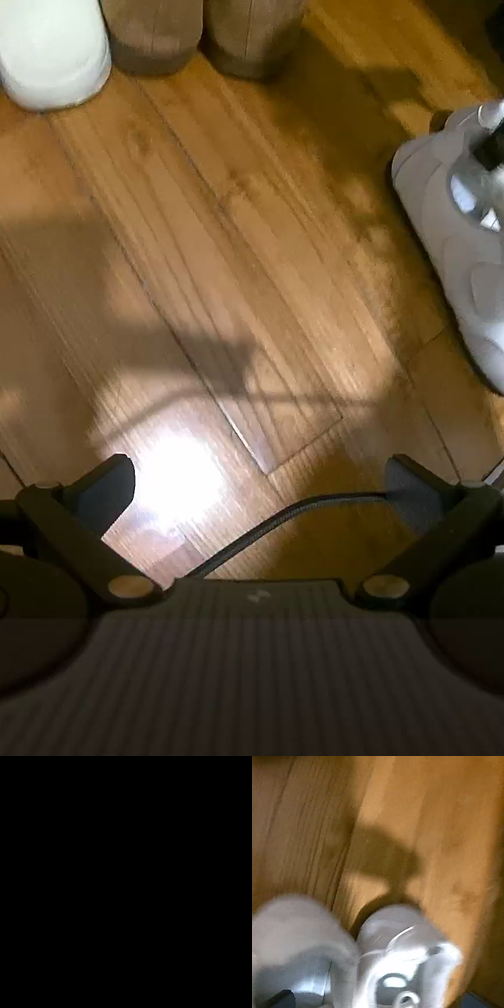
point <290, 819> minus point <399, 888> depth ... -6.4cm
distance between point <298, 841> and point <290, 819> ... 2.1cm
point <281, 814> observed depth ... 21.5cm
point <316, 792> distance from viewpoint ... 22.8cm
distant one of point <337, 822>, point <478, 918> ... point <478, 918>
